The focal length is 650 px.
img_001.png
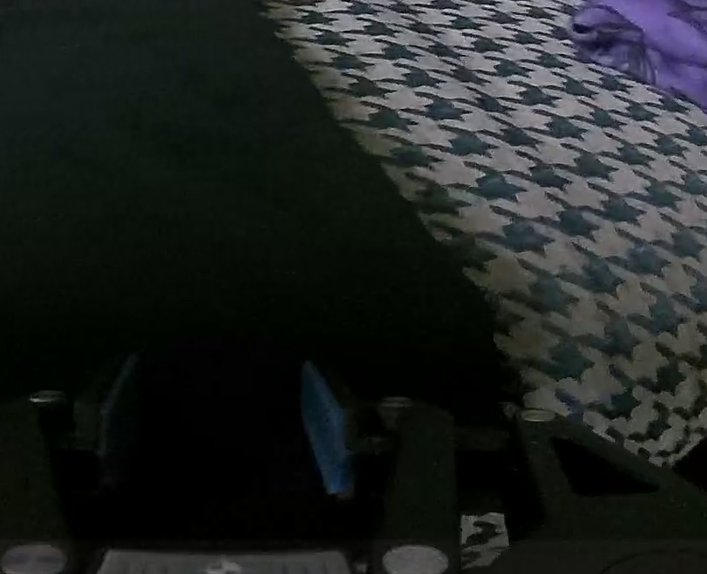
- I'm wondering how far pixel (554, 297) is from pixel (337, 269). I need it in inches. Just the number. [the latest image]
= 2.9
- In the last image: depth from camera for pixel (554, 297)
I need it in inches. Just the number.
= 8.2
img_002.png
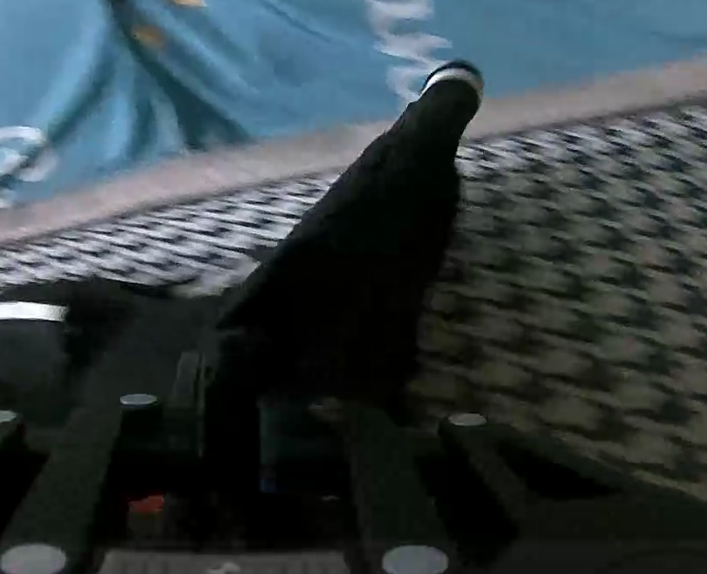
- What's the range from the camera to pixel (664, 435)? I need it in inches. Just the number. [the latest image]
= 8.2
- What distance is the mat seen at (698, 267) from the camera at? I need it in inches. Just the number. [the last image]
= 10.0
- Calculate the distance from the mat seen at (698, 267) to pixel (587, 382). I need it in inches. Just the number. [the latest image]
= 3.0
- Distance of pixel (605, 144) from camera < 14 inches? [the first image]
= Yes
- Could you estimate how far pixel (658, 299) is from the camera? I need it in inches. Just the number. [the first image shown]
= 8.7
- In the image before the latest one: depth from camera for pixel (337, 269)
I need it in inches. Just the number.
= 7.6
